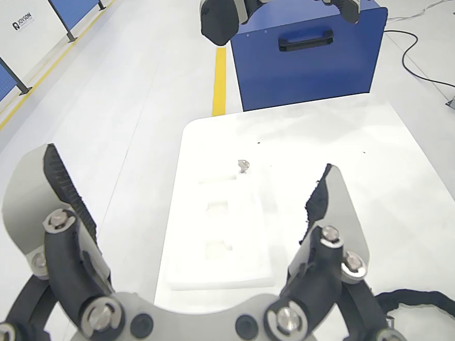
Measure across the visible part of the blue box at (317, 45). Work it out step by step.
True size ≈ 40.4 cm
Opposite edges: (234, 58), (382, 35)
Size in pixels = √((382 - 234)² + (58 - 35)²) = 150 px
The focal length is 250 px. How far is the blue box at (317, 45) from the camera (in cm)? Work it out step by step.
Distance from the camera = focal length × true size / size in pixels = 250 × 40.4 / 150 = 67.3 cm
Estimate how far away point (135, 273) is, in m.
1.184
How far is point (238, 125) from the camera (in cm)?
75.7
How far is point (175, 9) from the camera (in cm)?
355.5
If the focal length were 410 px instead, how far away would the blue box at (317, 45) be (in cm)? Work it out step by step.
Distance from the camera = focal length × true size / size in pixels = 410 × 40.4 / 150 = 110.4 cm
